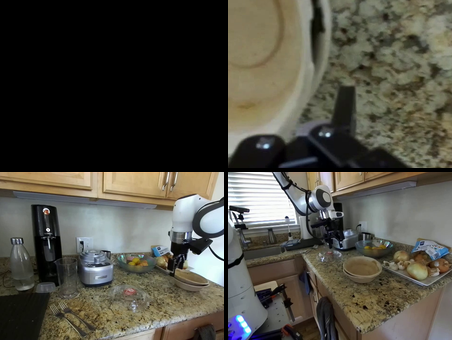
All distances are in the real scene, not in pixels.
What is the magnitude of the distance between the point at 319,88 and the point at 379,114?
63 millimetres

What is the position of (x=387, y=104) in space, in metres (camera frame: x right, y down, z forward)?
(0.045, 0.019, 0.327)

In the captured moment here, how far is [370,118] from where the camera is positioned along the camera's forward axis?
337 millimetres

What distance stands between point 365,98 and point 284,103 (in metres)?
0.074

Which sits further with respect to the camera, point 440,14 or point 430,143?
point 430,143

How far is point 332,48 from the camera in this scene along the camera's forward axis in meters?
0.327

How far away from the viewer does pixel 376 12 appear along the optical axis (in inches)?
11.84

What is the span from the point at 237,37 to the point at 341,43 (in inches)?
4.12

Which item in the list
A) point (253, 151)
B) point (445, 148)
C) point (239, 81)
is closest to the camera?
point (253, 151)

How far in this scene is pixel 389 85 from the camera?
12.54 inches

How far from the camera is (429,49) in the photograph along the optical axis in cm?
29.3

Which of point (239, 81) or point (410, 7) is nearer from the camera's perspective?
point (410, 7)

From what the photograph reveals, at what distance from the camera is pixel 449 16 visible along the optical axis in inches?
10.95

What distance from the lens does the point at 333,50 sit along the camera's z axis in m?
0.328

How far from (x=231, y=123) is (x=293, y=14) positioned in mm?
112

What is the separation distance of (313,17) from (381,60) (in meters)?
0.081

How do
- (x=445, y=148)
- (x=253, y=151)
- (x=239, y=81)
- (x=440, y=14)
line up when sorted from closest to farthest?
(x=253, y=151)
(x=440, y=14)
(x=445, y=148)
(x=239, y=81)

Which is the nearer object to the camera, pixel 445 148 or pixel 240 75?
pixel 445 148

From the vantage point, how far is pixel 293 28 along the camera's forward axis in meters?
0.326

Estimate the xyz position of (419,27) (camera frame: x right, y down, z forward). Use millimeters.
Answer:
(67, -48, 290)

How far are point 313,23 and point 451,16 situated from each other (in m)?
0.111

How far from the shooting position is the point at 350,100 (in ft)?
0.473

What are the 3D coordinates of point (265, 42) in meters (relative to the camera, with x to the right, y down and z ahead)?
(-0.070, -0.040, 0.345)
